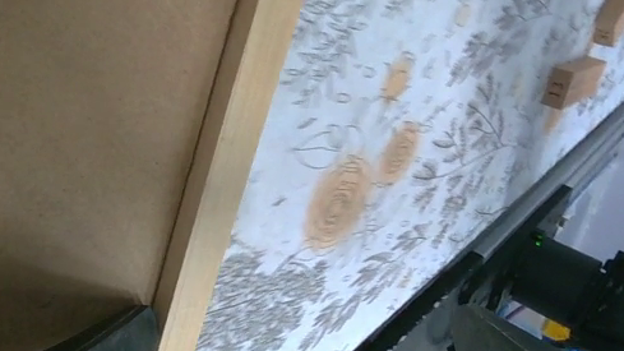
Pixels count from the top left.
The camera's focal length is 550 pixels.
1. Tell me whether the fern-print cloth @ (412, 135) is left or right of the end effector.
Right
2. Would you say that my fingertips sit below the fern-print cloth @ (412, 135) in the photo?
Yes
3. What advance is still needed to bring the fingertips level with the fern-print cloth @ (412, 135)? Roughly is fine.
Roughly 4 inches
